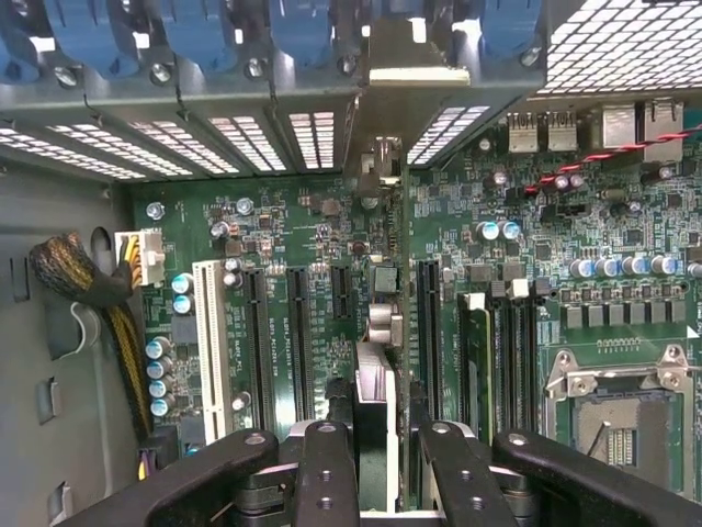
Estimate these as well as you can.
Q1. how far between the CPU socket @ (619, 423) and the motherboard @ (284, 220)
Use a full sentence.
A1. Going straight from the CPU socket @ (619, 423) to the motherboard @ (284, 220) covers 8 inches.

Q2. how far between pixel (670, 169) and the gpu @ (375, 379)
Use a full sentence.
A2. Going straight from pixel (670, 169) to the gpu @ (375, 379) covers 7 inches.

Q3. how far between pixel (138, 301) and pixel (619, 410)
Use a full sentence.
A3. Going straight from pixel (138, 301) to pixel (619, 410) covers 9 inches.

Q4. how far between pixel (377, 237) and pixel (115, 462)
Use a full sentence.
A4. Going straight from pixel (377, 237) to pixel (115, 462) covers 6 inches.

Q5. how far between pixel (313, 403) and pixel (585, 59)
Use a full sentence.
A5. Going straight from pixel (313, 403) to pixel (585, 59) covers 7 inches.

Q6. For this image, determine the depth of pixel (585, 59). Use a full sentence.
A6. Relative to the camera, pixel (585, 59) sits at a depth of 5 inches.

